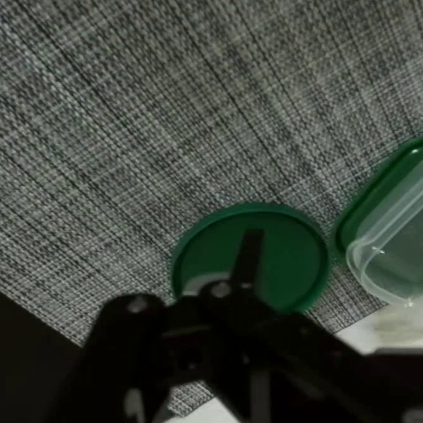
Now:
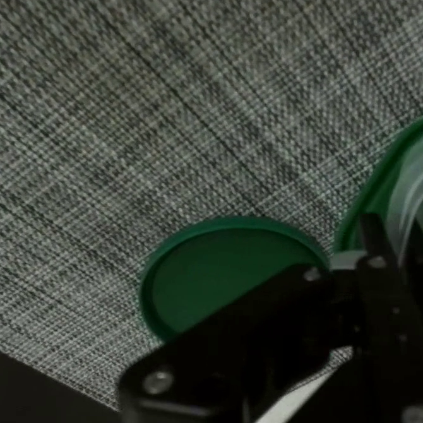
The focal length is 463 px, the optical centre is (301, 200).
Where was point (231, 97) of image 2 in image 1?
[274, 106]
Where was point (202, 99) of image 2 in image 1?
[252, 106]
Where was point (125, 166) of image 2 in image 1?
[181, 155]
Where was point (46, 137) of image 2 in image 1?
[124, 127]
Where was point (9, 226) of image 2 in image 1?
[73, 201]
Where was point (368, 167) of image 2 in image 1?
[367, 169]
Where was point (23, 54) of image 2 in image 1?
[122, 60]
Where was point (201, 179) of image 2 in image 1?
[239, 170]
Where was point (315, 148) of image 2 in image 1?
[330, 151]
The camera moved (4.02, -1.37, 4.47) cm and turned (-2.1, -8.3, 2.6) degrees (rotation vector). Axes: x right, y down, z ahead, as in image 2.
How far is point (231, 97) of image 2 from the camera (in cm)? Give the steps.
Match in image 1: (274, 106)
Lens distortion: small
Without the rotation = (274, 106) rotated by (2.1, 8.3, -2.6) degrees = (337, 88)
Parallax in x = 337 - 231 = 106 px
Pixels from centre = 337 - 301 = 36 px
Depth = (focal length · move right - pixels from centre · move ahead) / parallax = (463 · 4.02 - 36 · 4.47) / 106 = (1861.26 - 160.92) / 106 = 1700.34 / 106 = 16.0 cm
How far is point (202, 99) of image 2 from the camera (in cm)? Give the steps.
Match in image 1: (252, 106)
Lens distortion: small
Without the rotation = (252, 106) rotated by (2.1, 8.3, -2.6) degrees = (315, 90)
Parallax in x = 315 - 202 = 113 px
Pixels from centre = 315 - 301 = 14 px
Depth = (focal length · move right - pixels from centre · move ahead) / parallax = (463 · 4.02 - 14 · 4.47) / 113 = (1861.26 - 62.58) / 113 = 1798.68 / 113 = 15.9 cm
